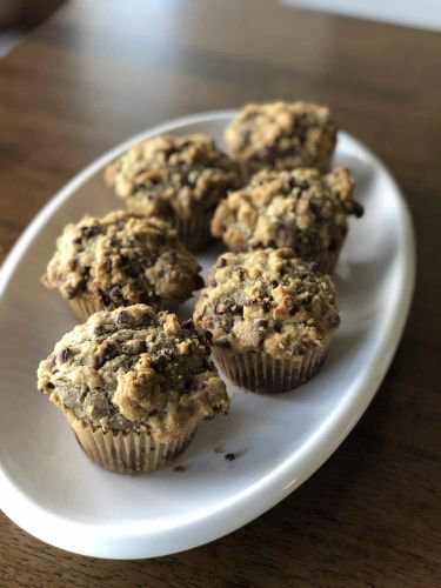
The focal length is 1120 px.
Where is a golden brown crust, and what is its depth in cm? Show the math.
Pixel: (134, 373)
Endpoints: (40, 363), (224, 385)
Size in the image = √((224 − 40)² + (385 − 363)²) = 185 px
True size ≈ 8.4 cm
Depth = focal length × true size / size in the image = 1120 × 8.4 / 185 = 50.9 cm
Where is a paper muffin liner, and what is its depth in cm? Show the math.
Pixel: (126, 447)
Endpoints: (77, 440), (180, 454)
Size in the image = √((180 − 77)² + (454 − 440)²) = 104 px
True size ≈ 4.8 cm
Depth = focal length × true size / size in the image = 1120 × 4.8 / 104 = 51.7 cm
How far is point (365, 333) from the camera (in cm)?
58.3
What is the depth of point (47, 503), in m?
0.502
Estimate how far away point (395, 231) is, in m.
0.649
